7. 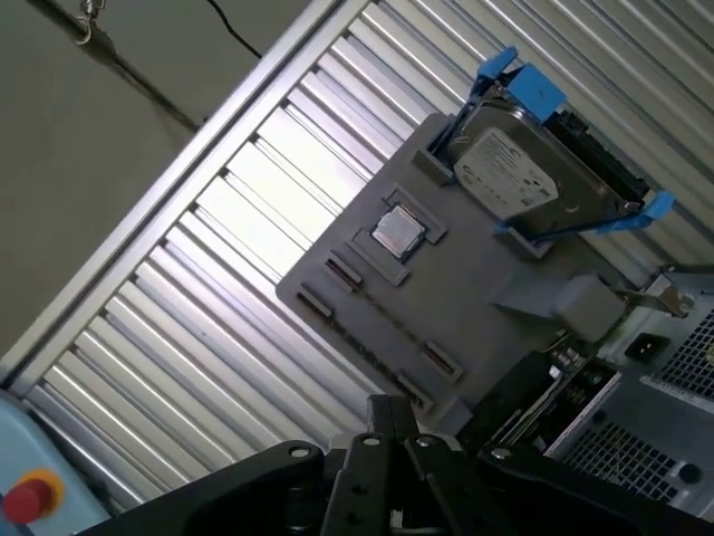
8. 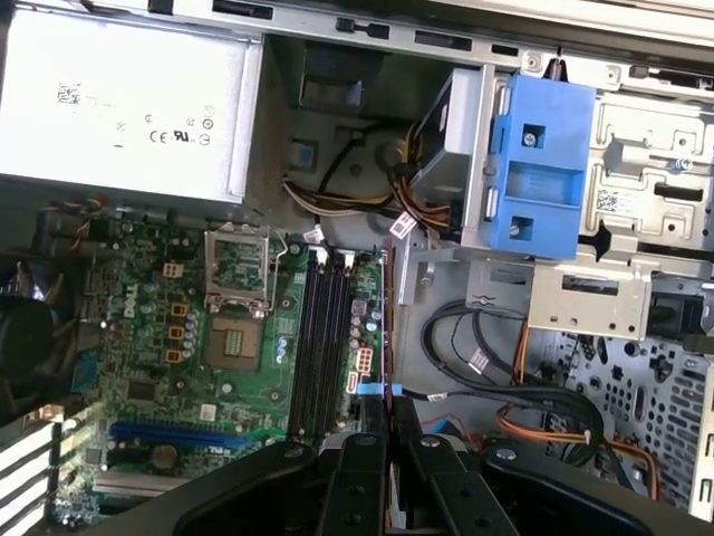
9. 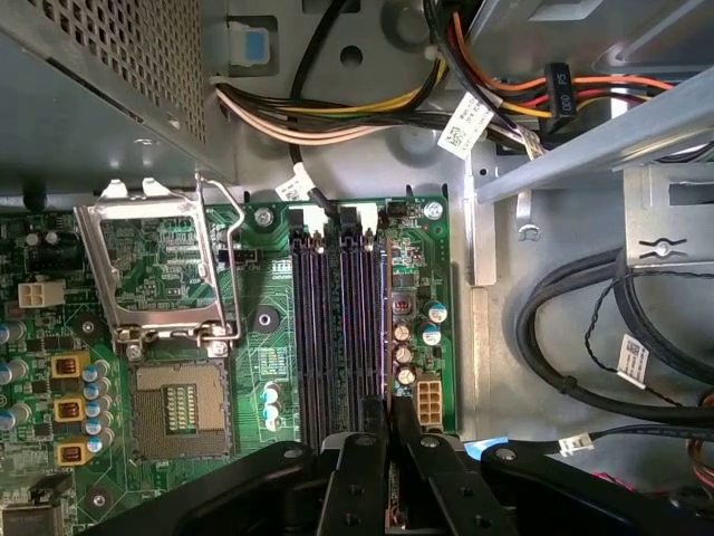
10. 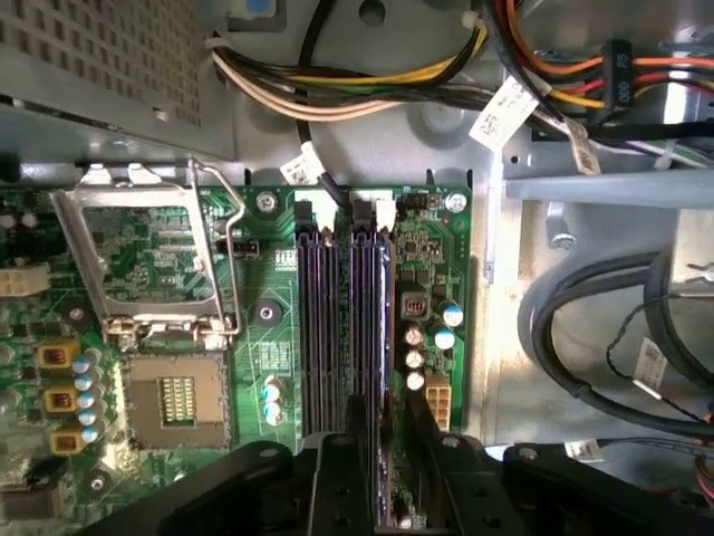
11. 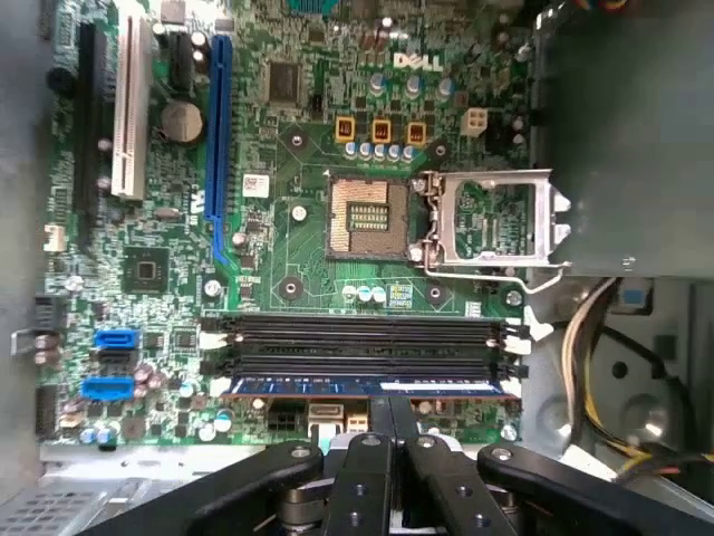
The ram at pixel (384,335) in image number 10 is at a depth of 16 cm.
